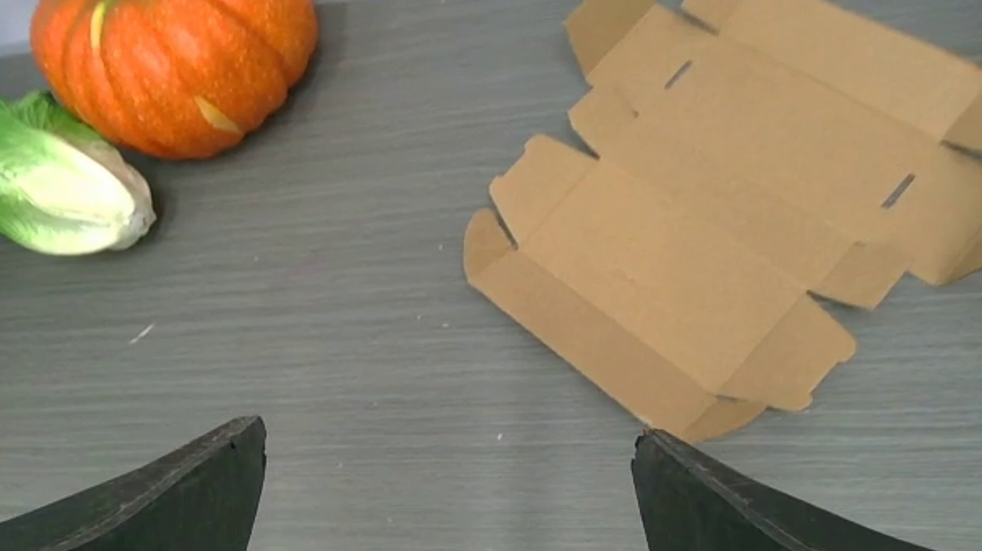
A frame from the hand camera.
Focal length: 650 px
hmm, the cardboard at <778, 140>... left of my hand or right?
right
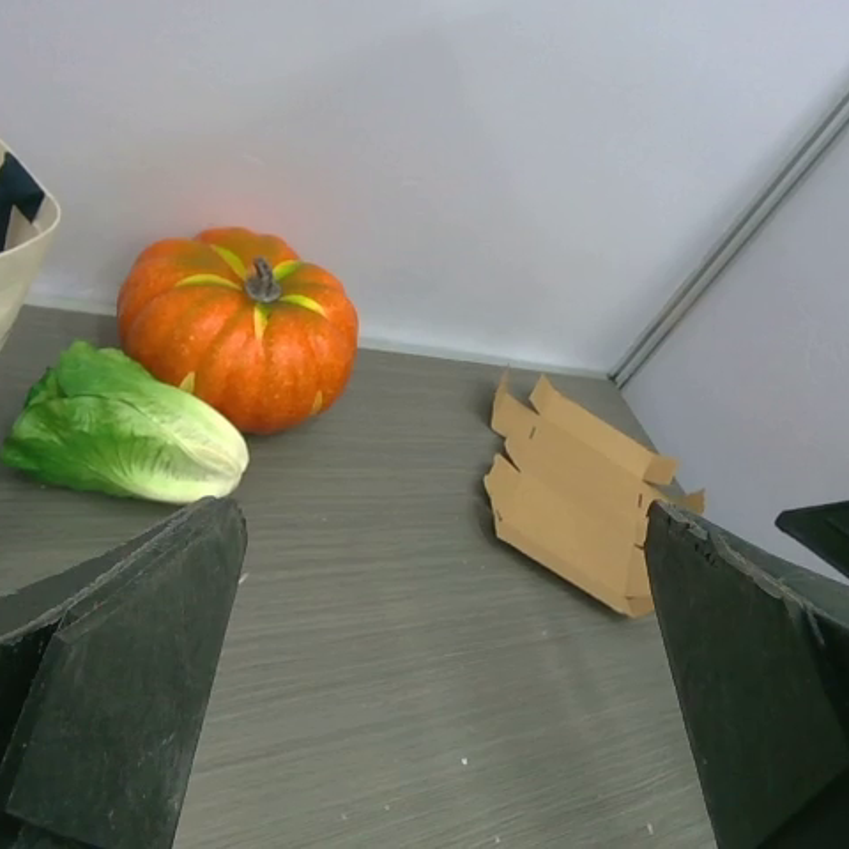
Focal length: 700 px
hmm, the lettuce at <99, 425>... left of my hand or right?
left
